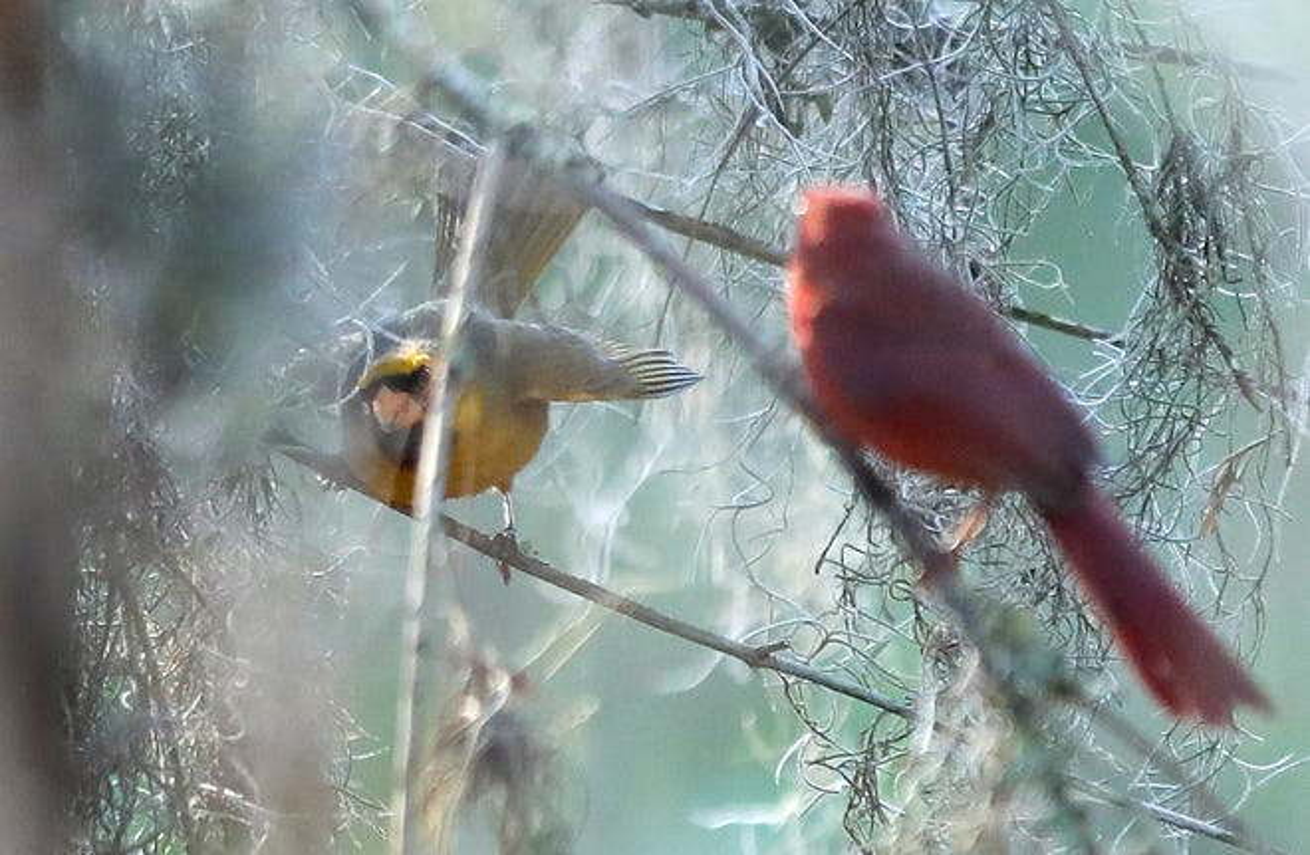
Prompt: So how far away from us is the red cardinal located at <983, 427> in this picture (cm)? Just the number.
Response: 77.4

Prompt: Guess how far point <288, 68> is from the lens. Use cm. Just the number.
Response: 72.3

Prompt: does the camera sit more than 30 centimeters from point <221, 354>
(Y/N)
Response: Y

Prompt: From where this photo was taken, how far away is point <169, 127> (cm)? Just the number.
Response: 70.4

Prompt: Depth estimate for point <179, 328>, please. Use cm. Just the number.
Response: 66.8

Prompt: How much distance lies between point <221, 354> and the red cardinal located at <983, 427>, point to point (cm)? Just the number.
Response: 23.2

